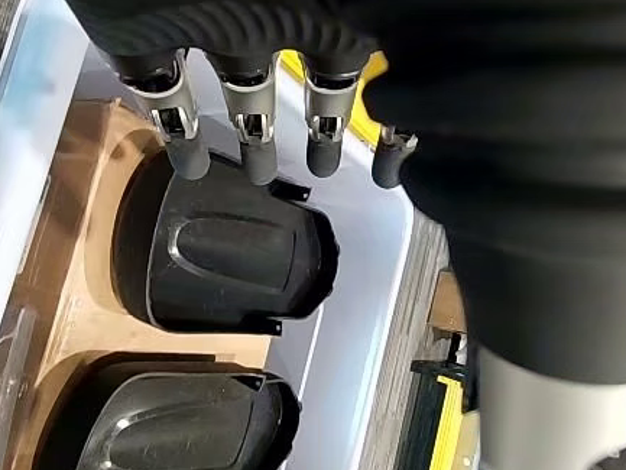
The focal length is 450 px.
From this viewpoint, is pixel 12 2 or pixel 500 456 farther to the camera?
pixel 12 2

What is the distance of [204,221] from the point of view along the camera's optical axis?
38.6cm

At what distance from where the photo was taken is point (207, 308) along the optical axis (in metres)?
0.391

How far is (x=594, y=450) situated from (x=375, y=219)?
466 millimetres

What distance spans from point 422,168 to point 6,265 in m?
0.201

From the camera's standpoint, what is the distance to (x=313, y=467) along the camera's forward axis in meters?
0.520

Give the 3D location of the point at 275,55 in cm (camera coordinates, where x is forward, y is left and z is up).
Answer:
(14.1, 1.2, 5.4)

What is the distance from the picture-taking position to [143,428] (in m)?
0.338

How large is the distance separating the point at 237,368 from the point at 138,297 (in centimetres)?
17.2

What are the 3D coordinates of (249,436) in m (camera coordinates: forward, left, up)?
(0.455, 0.067, -0.211)

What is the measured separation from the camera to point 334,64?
12.8 cm

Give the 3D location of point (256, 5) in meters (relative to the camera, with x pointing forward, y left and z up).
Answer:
(0.076, 0.009, 0.037)

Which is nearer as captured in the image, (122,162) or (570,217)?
(570,217)

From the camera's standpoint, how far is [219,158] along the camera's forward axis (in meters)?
0.392

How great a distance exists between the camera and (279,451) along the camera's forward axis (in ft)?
1.612

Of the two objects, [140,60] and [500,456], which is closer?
[500,456]

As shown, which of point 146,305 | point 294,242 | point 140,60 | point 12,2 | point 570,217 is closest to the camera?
point 570,217

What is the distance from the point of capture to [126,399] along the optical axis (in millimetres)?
320

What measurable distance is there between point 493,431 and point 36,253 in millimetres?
320

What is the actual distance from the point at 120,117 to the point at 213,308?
176 mm

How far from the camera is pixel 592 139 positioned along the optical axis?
49 millimetres

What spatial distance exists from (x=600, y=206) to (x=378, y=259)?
0.470 m

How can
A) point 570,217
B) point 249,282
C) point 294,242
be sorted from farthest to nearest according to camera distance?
point 294,242 > point 249,282 > point 570,217
